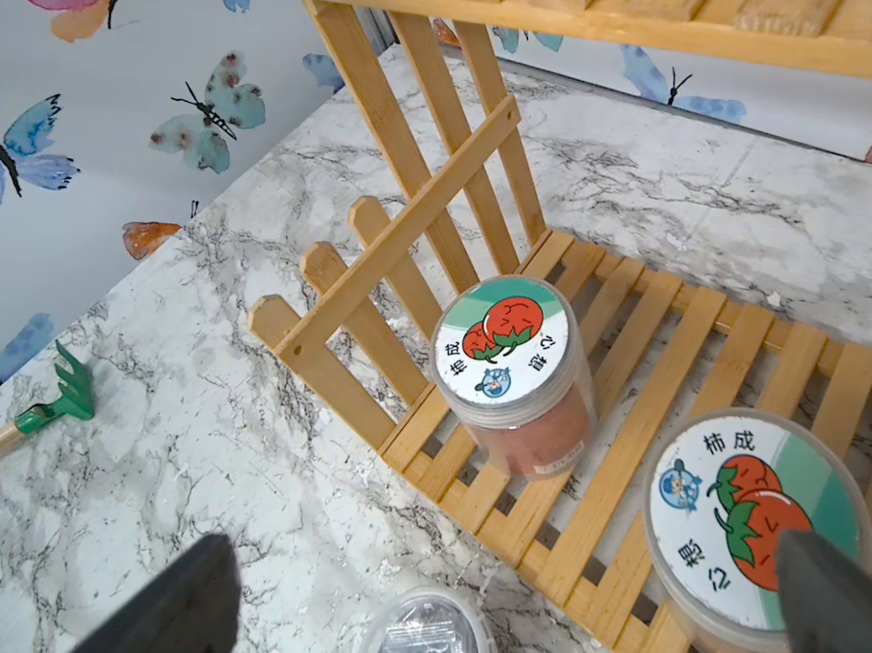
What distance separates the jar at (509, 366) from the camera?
~29.5 cm
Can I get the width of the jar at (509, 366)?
~7.8 cm
